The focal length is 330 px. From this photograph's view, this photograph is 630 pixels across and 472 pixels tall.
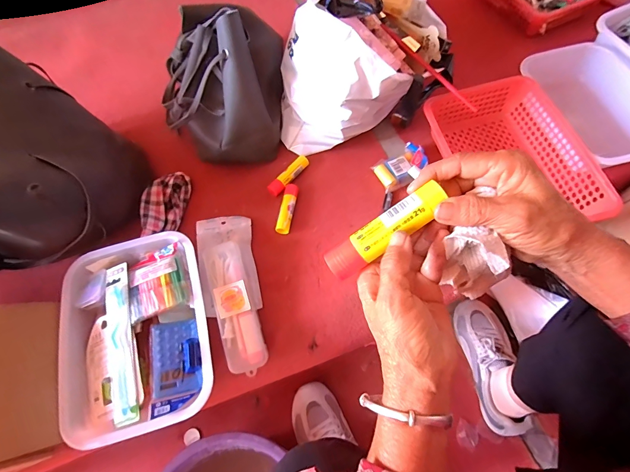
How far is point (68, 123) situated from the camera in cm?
57.6

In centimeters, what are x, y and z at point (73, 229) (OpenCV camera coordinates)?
(-39.1, -1.1, 54.3)

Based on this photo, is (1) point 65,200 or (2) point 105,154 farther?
(2) point 105,154

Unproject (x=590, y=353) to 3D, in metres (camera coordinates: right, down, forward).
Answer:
(0.282, 0.120, 0.335)

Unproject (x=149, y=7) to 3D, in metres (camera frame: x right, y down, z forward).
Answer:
(-0.520, -0.723, 1.040)

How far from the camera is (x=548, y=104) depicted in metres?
0.619

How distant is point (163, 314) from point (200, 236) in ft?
0.524

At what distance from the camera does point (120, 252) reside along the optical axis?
55.9cm

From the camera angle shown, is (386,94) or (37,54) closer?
(386,94)

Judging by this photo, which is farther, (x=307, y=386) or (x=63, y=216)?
(x=307, y=386)

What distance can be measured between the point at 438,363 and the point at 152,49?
114.0 centimetres

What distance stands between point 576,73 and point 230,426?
3.443ft

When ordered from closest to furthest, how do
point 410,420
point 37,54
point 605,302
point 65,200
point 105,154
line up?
point 410,420
point 605,302
point 65,200
point 105,154
point 37,54

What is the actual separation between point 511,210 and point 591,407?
0.274 m

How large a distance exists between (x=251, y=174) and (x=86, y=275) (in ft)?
1.128

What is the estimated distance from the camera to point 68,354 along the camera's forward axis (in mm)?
509

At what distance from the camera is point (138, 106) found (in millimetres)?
818

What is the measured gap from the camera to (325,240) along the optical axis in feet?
2.068

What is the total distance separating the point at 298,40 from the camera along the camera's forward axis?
56.8cm

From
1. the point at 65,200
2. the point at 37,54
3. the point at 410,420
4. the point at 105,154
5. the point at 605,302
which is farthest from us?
the point at 37,54

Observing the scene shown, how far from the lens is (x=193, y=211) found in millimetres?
669

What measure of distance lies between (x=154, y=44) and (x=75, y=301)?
0.821 metres

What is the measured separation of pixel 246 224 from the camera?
2.090ft
